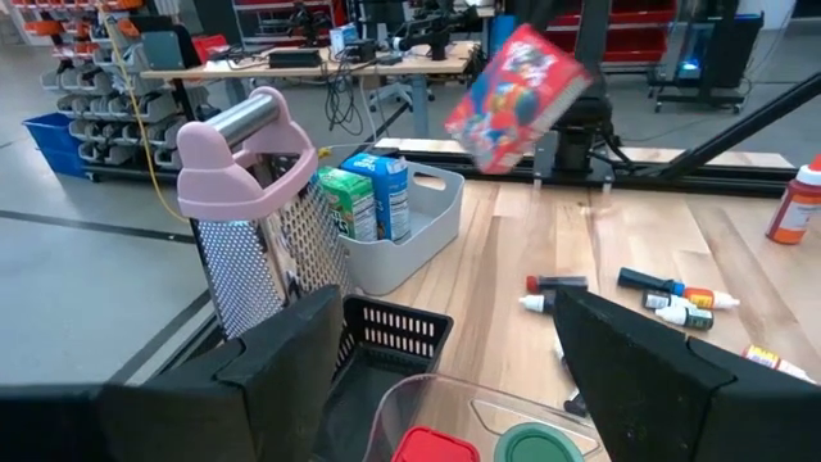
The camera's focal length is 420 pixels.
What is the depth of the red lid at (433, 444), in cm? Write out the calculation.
True span: about 4.2 cm
Edges: (400, 444), (471, 444)
Span in the image = 471 - 400 = 71 px
Depth = focal length * true span / span in the image = 420 * 4.2 / 71 = 24.8 cm
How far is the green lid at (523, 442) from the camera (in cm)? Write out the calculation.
True span: about 3.8 cm
Edges: (498, 442), (571, 442)
Span in the image = 571 - 498 = 73 px
Depth = focal length * true span / span in the image = 420 * 3.8 / 73 = 21.9 cm
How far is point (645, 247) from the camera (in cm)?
53.3
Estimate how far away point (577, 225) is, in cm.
58.8
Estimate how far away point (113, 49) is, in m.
2.31
